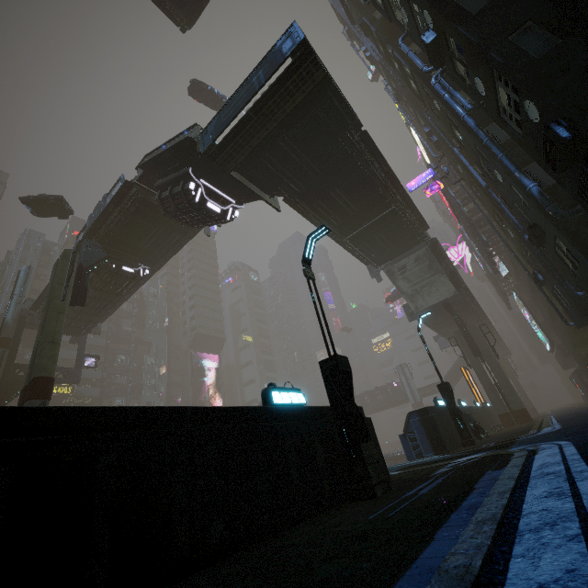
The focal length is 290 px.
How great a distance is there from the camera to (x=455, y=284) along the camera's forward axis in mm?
26516

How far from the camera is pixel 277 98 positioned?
11.8m

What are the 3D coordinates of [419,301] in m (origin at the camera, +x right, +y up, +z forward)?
(12.01, -0.75, 28.16)

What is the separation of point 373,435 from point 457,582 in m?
7.08

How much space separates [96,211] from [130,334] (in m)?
44.2

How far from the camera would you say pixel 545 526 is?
7.64 ft

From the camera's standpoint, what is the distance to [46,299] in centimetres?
1717

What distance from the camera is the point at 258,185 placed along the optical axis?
1583 centimetres

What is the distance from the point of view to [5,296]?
47.1 m

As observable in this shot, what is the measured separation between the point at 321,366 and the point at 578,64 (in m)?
9.05

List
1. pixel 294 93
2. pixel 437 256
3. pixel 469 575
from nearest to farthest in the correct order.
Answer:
1. pixel 469 575
2. pixel 294 93
3. pixel 437 256

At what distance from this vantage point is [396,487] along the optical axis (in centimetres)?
654

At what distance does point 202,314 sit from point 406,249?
59.6 meters

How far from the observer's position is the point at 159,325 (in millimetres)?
67875

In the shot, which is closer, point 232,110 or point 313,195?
point 232,110

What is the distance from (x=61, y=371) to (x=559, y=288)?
39997mm

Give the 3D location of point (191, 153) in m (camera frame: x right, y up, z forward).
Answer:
(-5.01, 6.86, 14.39)

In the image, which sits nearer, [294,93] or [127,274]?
[294,93]

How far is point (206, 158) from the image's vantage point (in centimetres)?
1352

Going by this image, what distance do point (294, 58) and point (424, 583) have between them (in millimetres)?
13927

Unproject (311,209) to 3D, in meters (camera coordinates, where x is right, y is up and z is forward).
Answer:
(1.12, 5.25, 18.36)

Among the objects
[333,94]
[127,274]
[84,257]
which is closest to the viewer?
[333,94]

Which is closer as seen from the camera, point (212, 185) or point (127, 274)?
point (212, 185)
